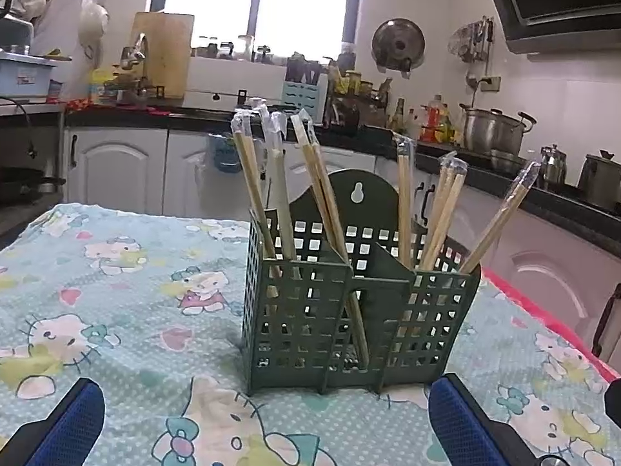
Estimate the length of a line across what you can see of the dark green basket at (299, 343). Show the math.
Actual span: about 17.4 cm
Edge pixels: (359, 170), (362, 386)
Apparent span = sqrt((362 - 359)^2 + (386 - 170)^2) = 216 px
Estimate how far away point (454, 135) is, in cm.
158.5
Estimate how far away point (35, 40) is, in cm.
134.1
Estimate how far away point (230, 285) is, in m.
0.452
